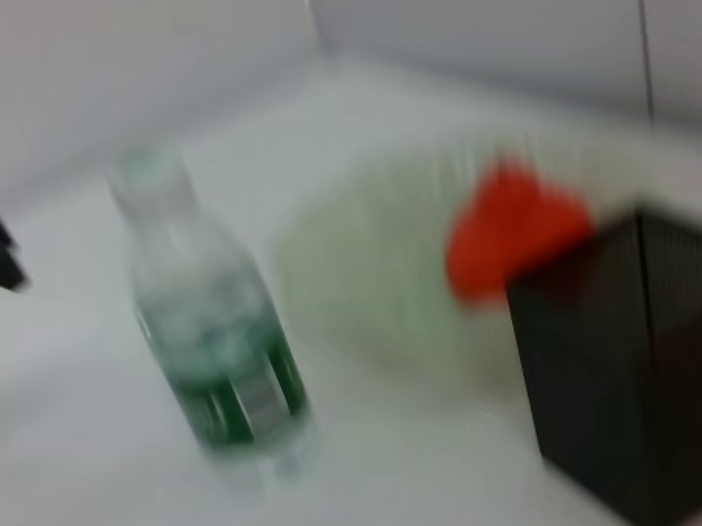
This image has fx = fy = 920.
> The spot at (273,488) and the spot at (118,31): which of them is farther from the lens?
spot at (118,31)
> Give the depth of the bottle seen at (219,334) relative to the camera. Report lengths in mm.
390
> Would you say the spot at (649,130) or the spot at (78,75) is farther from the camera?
spot at (78,75)
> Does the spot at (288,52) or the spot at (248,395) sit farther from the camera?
spot at (288,52)
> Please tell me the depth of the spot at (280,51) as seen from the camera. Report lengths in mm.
984
